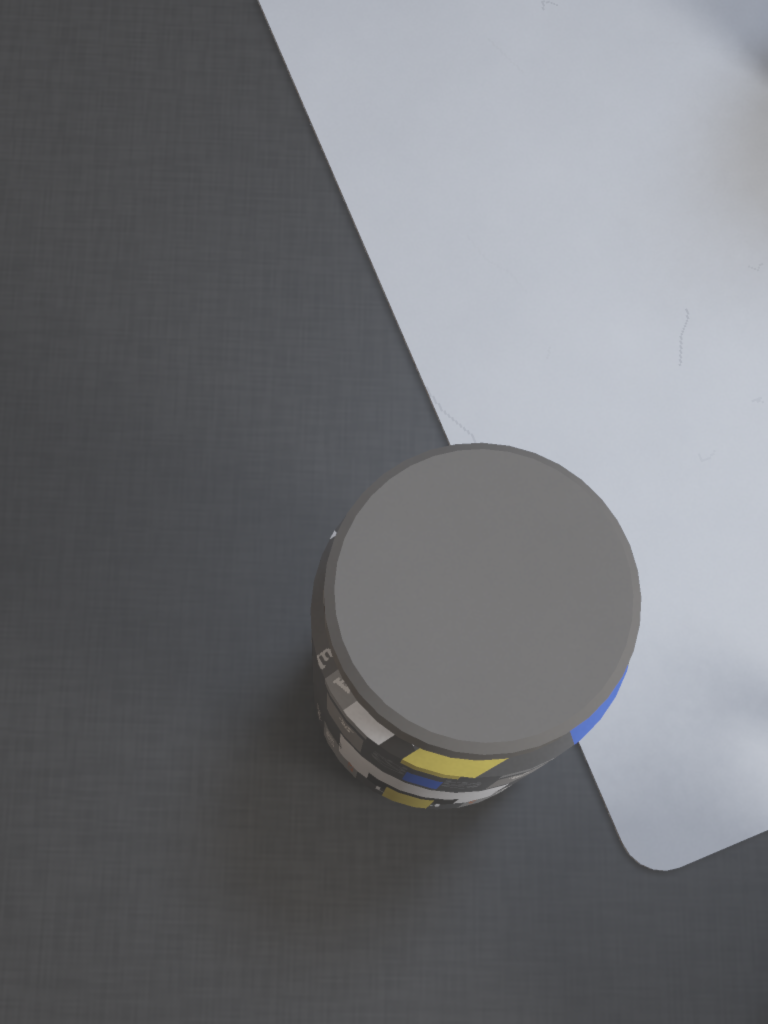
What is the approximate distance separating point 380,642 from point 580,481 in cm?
5.1

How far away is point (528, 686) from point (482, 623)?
15 mm

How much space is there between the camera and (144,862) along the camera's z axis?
36.8 cm

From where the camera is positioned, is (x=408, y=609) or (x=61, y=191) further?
(x=61, y=191)

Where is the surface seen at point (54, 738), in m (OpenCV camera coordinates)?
(-0.089, 0.061, 0.375)

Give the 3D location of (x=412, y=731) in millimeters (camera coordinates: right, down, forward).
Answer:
(5, 41, 258)

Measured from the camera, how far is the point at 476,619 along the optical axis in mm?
263

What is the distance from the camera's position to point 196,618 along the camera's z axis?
1.267 feet

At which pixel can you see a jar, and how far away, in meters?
(469, 623), 0.263 meters

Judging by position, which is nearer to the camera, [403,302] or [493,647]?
[493,647]

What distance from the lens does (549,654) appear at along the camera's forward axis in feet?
0.860

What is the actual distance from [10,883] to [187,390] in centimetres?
14.5

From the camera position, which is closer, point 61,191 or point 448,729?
point 448,729

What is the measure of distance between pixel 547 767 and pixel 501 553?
0.426 ft

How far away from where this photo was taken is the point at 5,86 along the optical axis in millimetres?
429

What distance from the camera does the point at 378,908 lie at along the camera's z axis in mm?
367

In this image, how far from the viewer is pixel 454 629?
263 mm

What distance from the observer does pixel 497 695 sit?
26.0 cm
